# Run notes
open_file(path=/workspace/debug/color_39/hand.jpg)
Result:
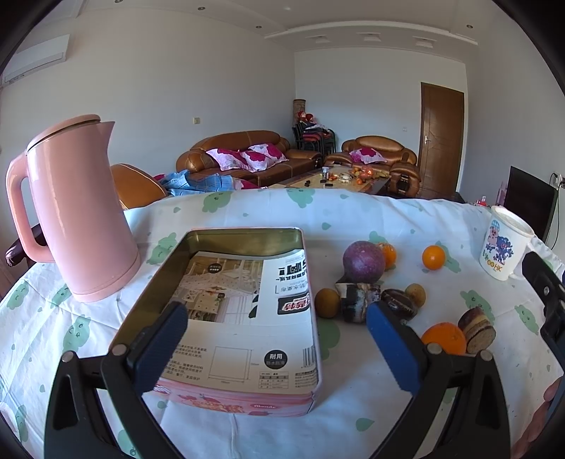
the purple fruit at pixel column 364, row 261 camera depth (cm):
21.4
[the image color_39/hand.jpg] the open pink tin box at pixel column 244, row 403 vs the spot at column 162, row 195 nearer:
open pink tin box at pixel column 244, row 403
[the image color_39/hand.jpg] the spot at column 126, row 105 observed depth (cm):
154.4
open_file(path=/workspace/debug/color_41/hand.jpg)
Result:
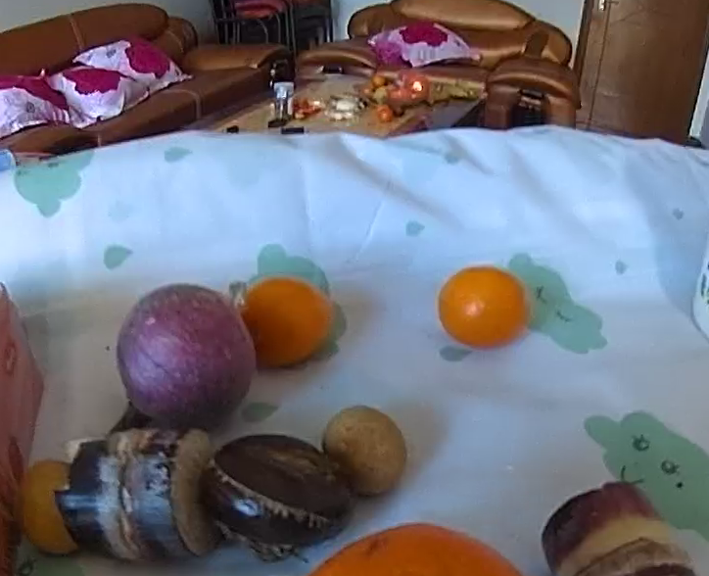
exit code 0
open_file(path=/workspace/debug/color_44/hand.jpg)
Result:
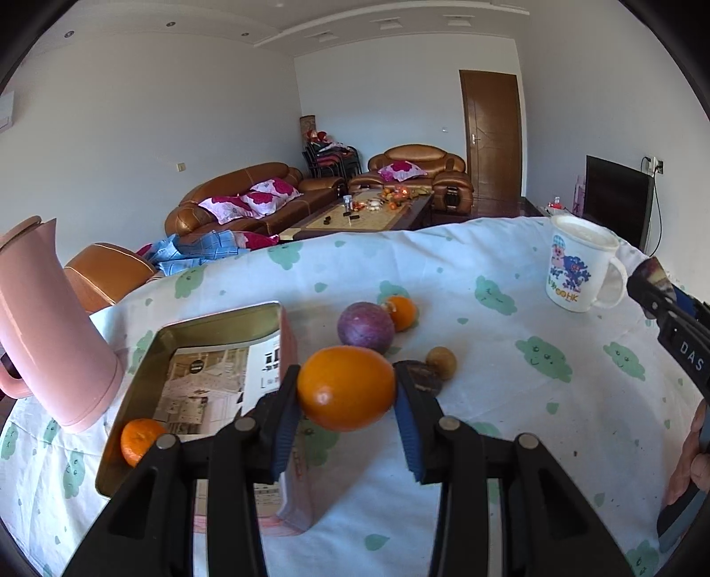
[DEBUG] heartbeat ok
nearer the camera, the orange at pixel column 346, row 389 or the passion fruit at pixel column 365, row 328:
orange
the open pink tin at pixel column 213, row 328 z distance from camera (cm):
26.8
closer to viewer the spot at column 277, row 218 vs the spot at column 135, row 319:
spot at column 135, row 319
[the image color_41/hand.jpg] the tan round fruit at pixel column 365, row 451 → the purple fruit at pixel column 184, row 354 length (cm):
6.5
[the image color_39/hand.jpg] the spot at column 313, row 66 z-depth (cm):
336.1
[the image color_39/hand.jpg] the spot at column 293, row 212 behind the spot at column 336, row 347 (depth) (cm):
15.1
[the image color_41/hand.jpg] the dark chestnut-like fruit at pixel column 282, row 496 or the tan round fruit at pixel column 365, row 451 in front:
dark chestnut-like fruit
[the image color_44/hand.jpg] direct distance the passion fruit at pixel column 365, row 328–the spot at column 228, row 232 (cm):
145.5
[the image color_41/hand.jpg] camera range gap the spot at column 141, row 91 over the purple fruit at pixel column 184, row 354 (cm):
236.0
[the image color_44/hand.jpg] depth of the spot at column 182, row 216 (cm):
205.0
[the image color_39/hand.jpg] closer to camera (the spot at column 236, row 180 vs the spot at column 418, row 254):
spot at column 418, row 254
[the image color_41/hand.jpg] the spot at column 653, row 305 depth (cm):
29.4
